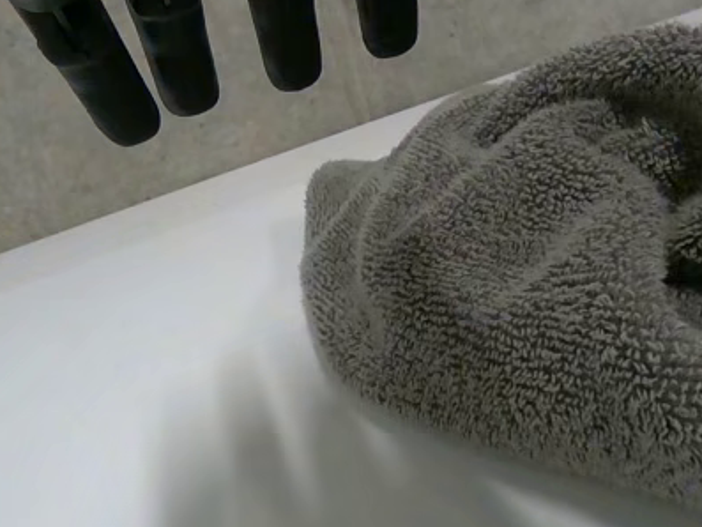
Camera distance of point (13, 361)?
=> approximately 376 mm
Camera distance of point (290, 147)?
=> approximately 697 mm
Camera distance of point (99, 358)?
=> approximately 346 mm
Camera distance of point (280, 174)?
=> approximately 603 mm
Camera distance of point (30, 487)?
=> approximately 256 mm
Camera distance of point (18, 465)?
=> approximately 271 mm
